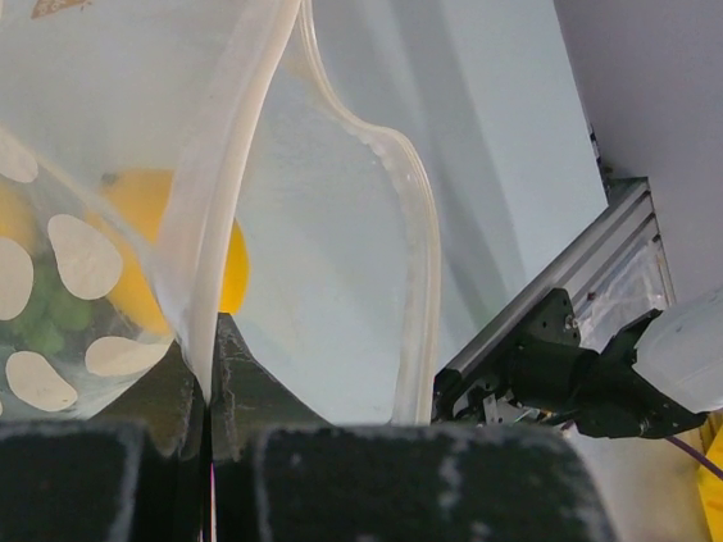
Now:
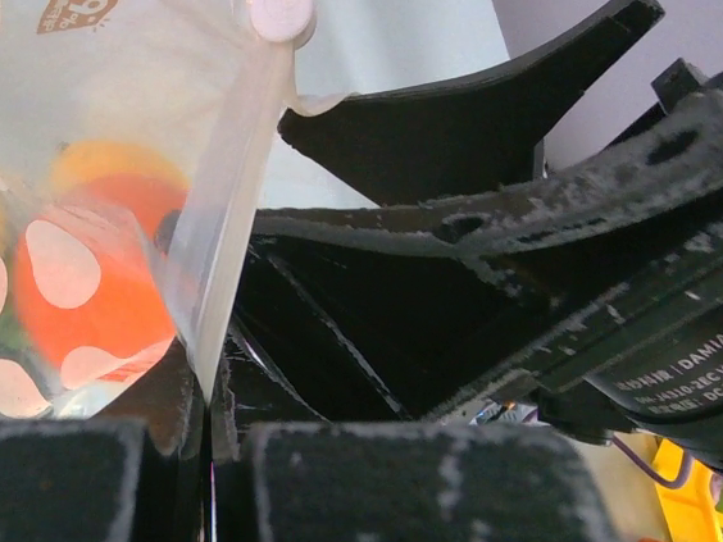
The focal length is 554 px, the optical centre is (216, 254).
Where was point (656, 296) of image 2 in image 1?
moved
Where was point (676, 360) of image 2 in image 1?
out of view
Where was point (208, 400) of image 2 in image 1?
on the gripper
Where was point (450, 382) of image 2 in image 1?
moved
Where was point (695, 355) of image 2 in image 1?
out of view
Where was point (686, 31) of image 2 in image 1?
out of view
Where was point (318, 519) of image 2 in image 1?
on the gripper
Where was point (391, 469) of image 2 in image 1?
on the gripper
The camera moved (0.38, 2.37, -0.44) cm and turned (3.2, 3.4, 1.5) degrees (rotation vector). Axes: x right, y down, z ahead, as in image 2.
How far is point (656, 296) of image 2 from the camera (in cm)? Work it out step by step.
In image 1: it moved, so can't triangulate
Depth ~ 8.7 cm
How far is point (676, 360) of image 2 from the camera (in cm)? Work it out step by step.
In image 1: out of view, so can't triangulate
Depth ~ 12.6 cm
